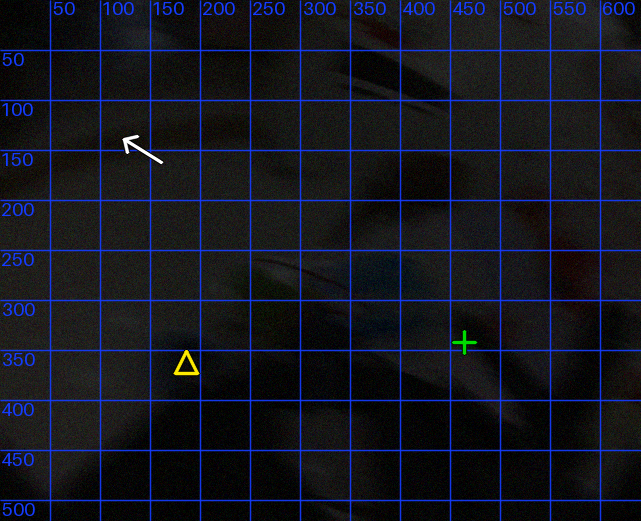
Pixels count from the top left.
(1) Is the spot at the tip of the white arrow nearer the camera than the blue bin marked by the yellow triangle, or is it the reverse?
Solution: The blue bin marked by the yellow triangle
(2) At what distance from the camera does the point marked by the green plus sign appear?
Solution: 16.5 cm
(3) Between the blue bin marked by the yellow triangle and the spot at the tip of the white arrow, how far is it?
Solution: 126.6 cm
